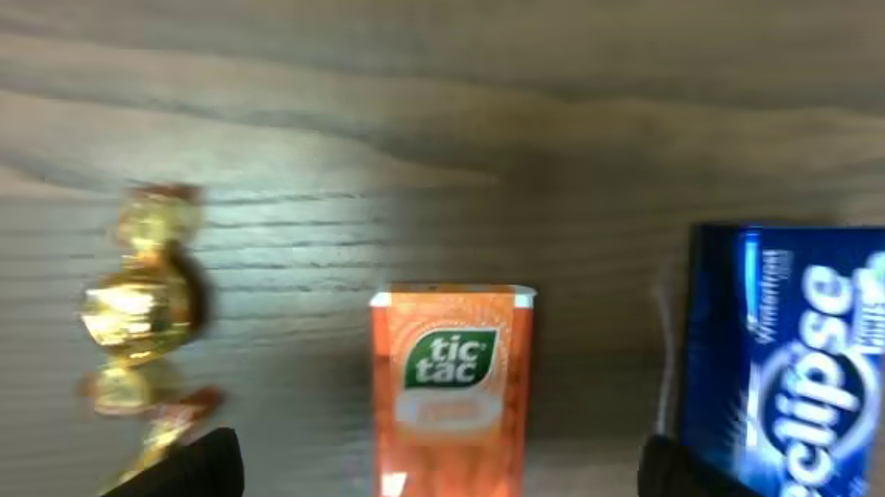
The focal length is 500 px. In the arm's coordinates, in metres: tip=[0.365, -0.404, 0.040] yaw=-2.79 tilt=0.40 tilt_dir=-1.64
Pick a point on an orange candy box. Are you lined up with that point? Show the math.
Orange candy box: pixel (449, 406)
Where the gripper would land: (418, 409)
Error right in the picture ≈ 0.008 m
Error up in the picture ≈ 0.001 m
Picture right, in the arm's axes = (cos(yaw), sin(yaw)) = (cos(-2.79), sin(-2.79)) = (-0.939, -0.344)
Picture up, in the arm's axes = (-sin(yaw), cos(yaw)) = (0.344, -0.939)
Move = error right * picture right + error up * picture up = 0.008 * (-0.939, -0.344) + 0.001 * (0.344, -0.939) = (-0.007, -0.004) m
Target = tip + move = (0.365, -0.404) + (-0.007, -0.004) = (0.358, -0.408) m
Length of the move = sqrt((-0.007)^2 + (-0.004)^2) = 0.008 m
Lined up (within 0.02 m)? 0.008 < 0.02, so yes
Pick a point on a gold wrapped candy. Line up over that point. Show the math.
Gold wrapped candy: pixel (140, 316)
Where the gripper would land: (418, 409)
Error right in the picture ≈ -0.068 m
Error up in the picture ≈ 0.024 m
Picture right, in the arm's axes = (cos(yaw), sin(yaw)) = (cos(-2.79), sin(-2.79)) = (-0.939, -0.344)
Picture up, in the arm's axes = (-sin(yaw), cos(yaw)) = (0.344, -0.939)
Move = error right * picture right + error up * picture up = -0.068 * (-0.939, -0.344) + 0.024 * (0.344, -0.939) = (0.072, 0.001) m
Target = tip + move = (0.365, -0.404) + (0.072, 0.001) = (0.437, -0.403) m
Length of the move = sqrt(0.072^2 + 0.001^2) = 0.072 m
Lined up already (within 0.02 m)? 0.072 >= 0.02, so no
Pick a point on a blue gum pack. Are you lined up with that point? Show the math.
Blue gum pack: pixel (789, 389)
Where the gripper would land: (418, 409)
Error right in the picture ≈ 0.086 m
Error up in the picture ≈ 0.009 m
Picture right, in the arm's axes = (cos(yaw), sin(yaw)) = (cos(-2.79), sin(-2.79)) = (-0.939, -0.344)
Picture up, in the arm's axes = (-sin(yaw), cos(yaw)) = (0.344, -0.939)
Move = error right * picture right + error up * picture up = 0.086 * (-0.939, -0.344) + 0.009 * (0.344, -0.939) = (-0.078, -0.038) m
Target = tip + move = (0.365, -0.404) + (-0.078, -0.038) = (0.287, -0.442) m
Length of the move = sqrt((-0.078)^2 + (-0.038)^2) = 0.087 m
Lined up (within 0.02 m)? 0.087 >= 0.02, so no
